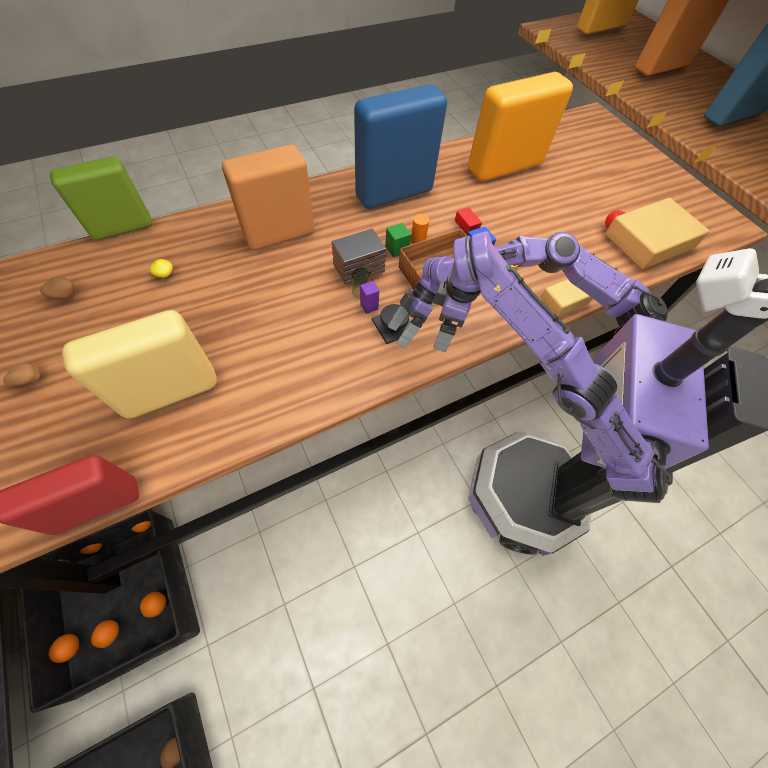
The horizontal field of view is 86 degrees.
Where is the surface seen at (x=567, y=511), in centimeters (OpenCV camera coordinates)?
(71.7, 49.8, 160.0)

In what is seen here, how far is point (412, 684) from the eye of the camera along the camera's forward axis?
5.237ft

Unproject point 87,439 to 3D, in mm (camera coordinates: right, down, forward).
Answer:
(-841, 157, 1162)

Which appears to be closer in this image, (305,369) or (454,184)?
(305,369)

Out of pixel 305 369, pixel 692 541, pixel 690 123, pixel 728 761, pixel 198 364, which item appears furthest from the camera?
pixel 690 123

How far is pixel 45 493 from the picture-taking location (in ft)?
2.937

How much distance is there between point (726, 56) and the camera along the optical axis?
235.7 cm

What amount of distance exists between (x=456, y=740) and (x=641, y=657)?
2.708 ft

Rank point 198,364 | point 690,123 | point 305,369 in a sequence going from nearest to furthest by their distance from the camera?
1. point 198,364
2. point 305,369
3. point 690,123

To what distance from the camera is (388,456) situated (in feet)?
6.676

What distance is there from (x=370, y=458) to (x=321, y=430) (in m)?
0.836

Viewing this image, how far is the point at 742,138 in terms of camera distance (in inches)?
78.81

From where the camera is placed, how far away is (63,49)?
3.390 meters

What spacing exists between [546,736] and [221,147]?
4.001 metres

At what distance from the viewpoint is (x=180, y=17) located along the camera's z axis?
11.672 feet

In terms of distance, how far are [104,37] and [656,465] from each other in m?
4.971

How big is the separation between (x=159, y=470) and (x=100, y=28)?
4266 millimetres

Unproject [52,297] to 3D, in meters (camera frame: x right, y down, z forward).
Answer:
(-1.085, -0.283, 1.341)

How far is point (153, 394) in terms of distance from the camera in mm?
1133

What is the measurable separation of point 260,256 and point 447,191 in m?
0.847

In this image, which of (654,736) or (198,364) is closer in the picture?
(198,364)

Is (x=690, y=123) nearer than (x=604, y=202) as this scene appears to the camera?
No

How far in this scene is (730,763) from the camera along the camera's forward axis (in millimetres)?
1528
